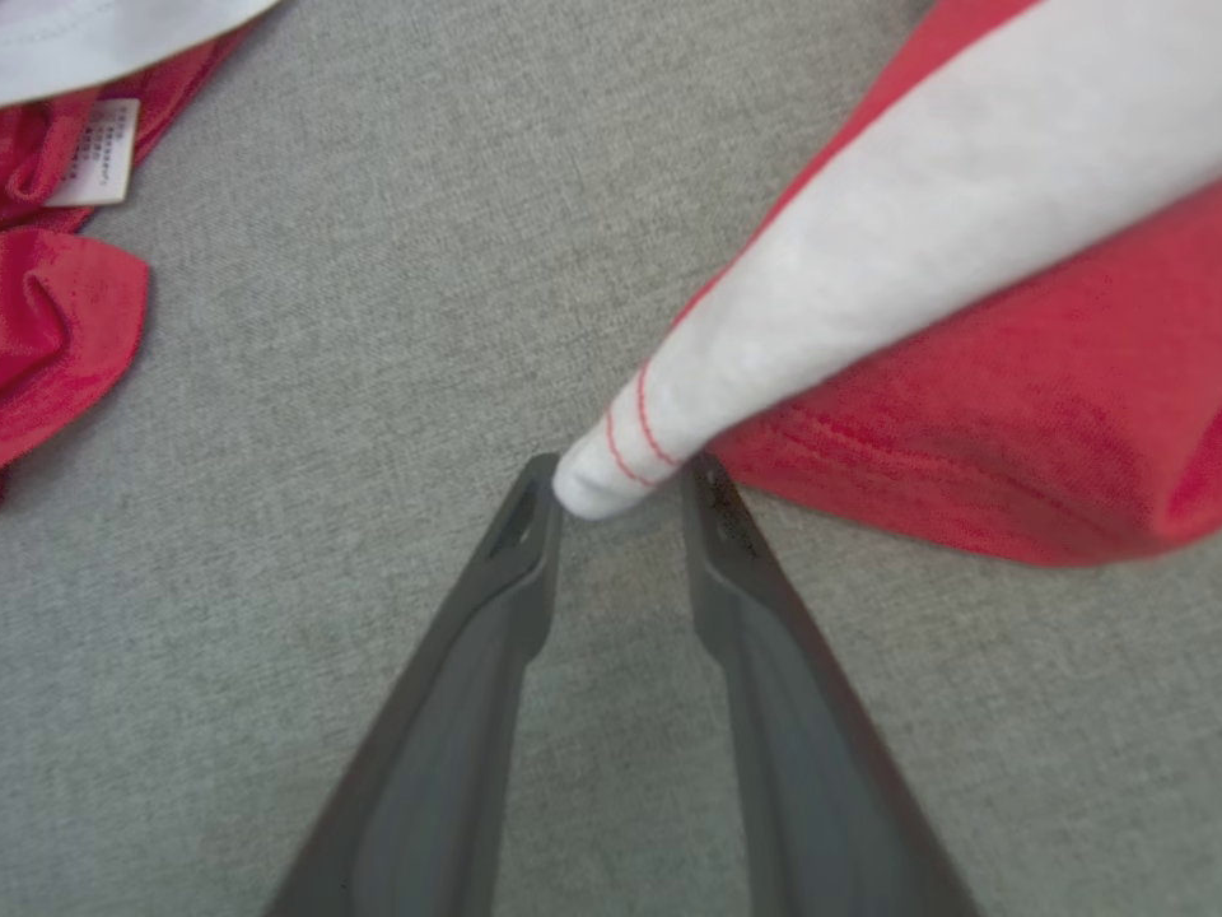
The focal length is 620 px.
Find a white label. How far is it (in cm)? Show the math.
Position in the image: (93, 153)
Edges: (83, 206), (138, 99)
Size in pixels = √((138 - 83)² + (206 - 99)²) = 120 px
Physical size ≈ 2.8 cm
Distance from the camera = focal length × physical size / size in pixels = 620 × 2.8 / 120 = 14.5 cm
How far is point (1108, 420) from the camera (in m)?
0.080
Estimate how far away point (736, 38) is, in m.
0.126
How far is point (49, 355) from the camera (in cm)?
13.0
